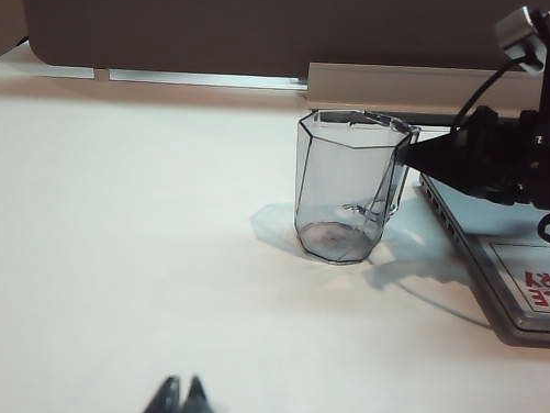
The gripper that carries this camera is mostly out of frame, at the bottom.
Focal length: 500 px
**Question:** To grab the cup, do I steer left or right?
**Answer:** In the photo, the cup is found to the right of the gripper.

**Question:** Say whether the arm needs to shift left or right to align with the laptop.
**Answer:** Relative to my fingers, the laptop is on my right.

**Question:** if the hand moves 20 inches straight ahead, does it still fall short of the cup
**Answer:** No

